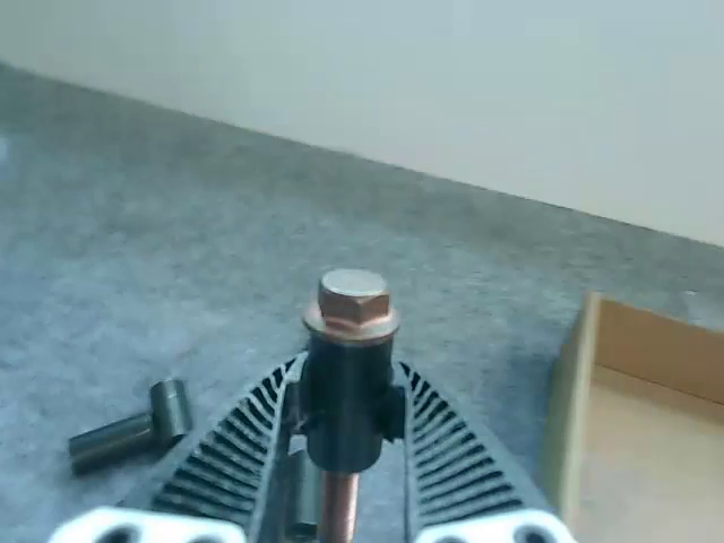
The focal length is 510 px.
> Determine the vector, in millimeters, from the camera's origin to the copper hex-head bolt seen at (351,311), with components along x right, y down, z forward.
(-5, 8, 103)
